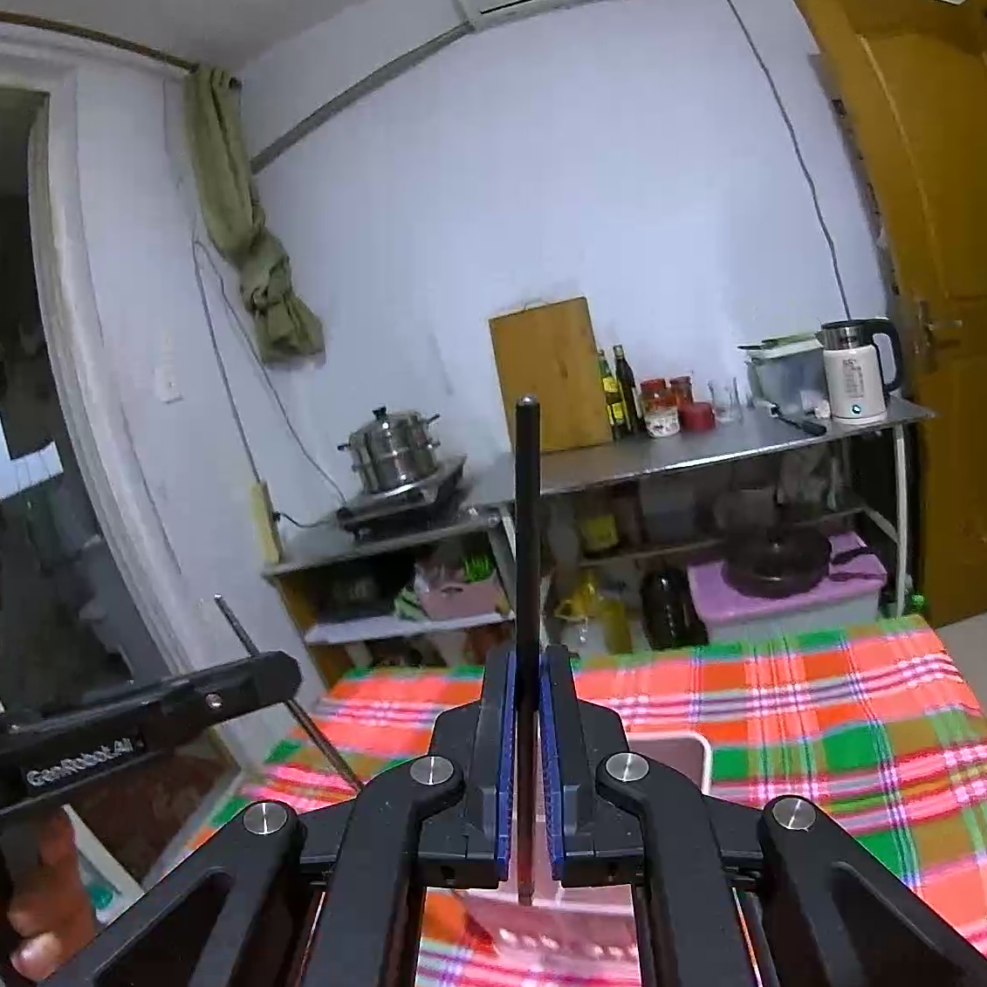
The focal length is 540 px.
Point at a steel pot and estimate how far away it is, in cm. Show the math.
Pixel: (395, 448)
Endpoints: (346, 451), (435, 451)
Apparent size = 435 − 346 = 89 px
Real size ≈ 25.5 cm
Depth = focal length × real size ÷ apparent size = 540 × 25.5 ÷ 89 = 154.7 cm
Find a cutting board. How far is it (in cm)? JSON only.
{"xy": [546, 350], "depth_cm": 153.9}
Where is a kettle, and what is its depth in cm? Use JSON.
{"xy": [856, 381], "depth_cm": 102.0}
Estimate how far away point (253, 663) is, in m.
0.170
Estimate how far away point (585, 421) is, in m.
1.558
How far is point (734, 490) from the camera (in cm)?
151.0
